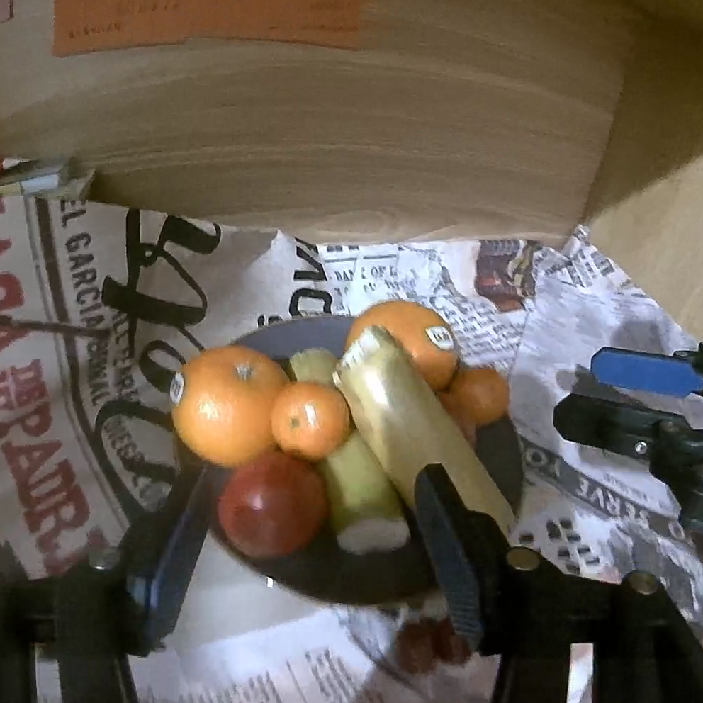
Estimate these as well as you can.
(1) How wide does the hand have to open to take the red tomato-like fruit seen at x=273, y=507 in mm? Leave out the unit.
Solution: 47
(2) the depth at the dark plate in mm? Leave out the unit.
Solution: 178
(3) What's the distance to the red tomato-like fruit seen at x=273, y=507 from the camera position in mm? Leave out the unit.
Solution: 165
